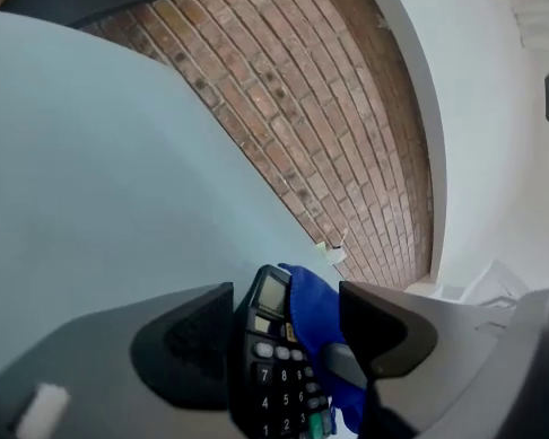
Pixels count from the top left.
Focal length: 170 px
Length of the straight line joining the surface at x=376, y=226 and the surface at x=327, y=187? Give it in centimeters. Approximately 39.7 cm.
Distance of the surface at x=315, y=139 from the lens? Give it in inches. Approximately 21.0 in.
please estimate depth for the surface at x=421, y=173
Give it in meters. Approximately 0.654 m.
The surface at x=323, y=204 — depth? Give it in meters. Approximately 0.683 m.
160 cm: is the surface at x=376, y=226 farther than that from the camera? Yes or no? No.
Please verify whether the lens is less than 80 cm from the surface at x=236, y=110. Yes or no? Yes.
